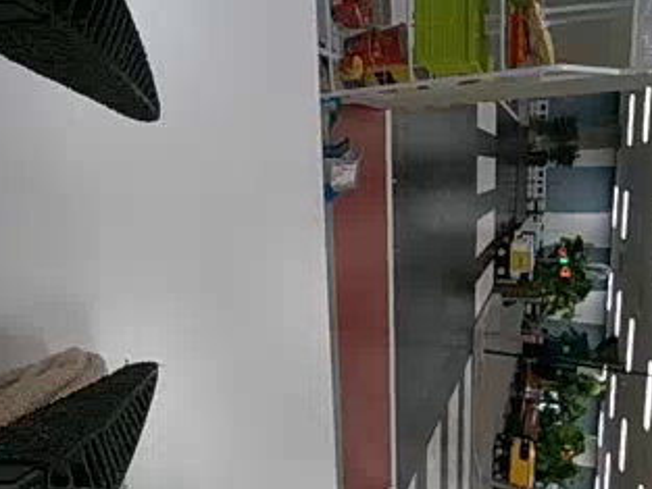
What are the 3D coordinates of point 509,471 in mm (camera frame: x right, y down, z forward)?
(3429, 4247, 8279)

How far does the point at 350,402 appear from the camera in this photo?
3.135 m

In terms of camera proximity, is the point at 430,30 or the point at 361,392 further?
the point at 361,392

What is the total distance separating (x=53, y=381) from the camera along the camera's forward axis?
0.895ft

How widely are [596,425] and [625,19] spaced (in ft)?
40.539

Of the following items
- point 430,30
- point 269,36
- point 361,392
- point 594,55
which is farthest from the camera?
point 361,392

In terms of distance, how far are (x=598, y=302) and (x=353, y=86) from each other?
12.410 meters

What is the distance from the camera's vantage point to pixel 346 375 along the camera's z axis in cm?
307.3

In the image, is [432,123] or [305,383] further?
[432,123]

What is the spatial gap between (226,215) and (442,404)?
5.136m

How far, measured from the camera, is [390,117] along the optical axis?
3.343m

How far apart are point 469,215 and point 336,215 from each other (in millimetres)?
3836

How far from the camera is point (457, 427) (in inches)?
223.41

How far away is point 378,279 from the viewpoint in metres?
3.287

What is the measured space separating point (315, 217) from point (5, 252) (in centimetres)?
34.8

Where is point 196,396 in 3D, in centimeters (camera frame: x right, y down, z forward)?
(-11.4, 13.5, 40.5)

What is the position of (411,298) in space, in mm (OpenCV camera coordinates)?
(747, 471, 3913)

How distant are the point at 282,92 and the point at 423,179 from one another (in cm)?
382.4

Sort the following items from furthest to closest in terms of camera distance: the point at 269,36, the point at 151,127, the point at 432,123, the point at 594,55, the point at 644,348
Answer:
the point at 644,348, the point at 432,123, the point at 594,55, the point at 269,36, the point at 151,127

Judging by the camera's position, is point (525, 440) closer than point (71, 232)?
No

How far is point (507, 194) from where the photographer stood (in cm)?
983.6

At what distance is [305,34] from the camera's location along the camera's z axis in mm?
522

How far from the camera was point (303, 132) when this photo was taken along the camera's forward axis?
0.531m
